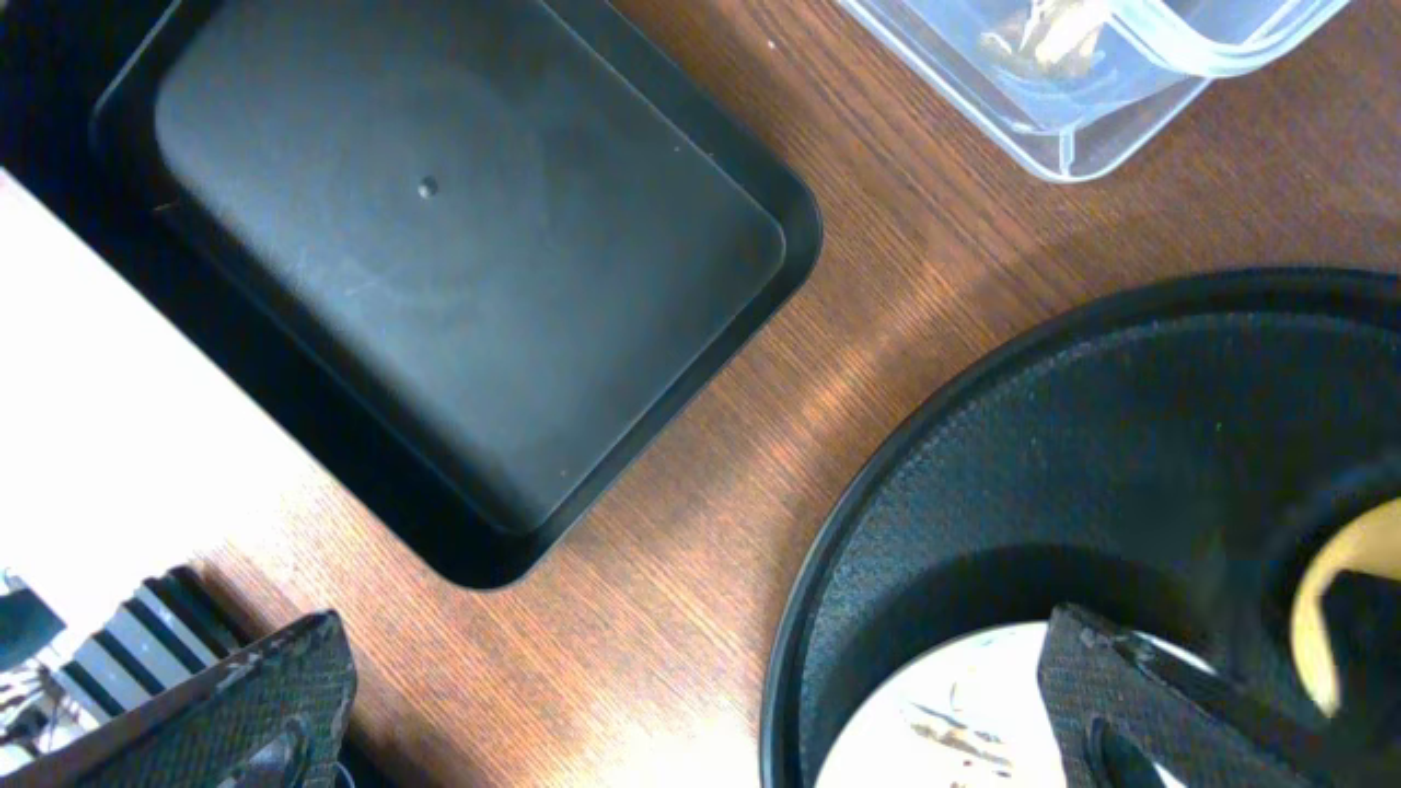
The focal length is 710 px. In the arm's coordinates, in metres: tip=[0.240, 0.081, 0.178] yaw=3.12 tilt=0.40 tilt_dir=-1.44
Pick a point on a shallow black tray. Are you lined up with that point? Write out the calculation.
Shallow black tray: at (441, 244)
Spot straight below the gripper: (730, 448)
Error right in the picture ≈ -0.116 m
Error up in the picture ≈ 0.081 m
Picture right, in the arm's axes = (cos(yaw), sin(yaw)) = (cos(3.12), sin(3.12)) = (-1.000, 0.022)
Picture up, in the arm's axes = (-sin(yaw), cos(yaw)) = (-0.022, -1.000)
Move = error right · picture right + error up · picture up = -0.116 · (-1.000, 0.022) + 0.081 · (-0.022, -1.000) = (0.114, -0.084) m
Goal = tip + move = (0.240, 0.081) + (0.114, -0.084) = (0.354, -0.003) m
Length of the move = √(0.114² + (-0.084)²) = 0.142 m
Lined up (within 0.02 m)? 0.142 ≥ 0.02, so no
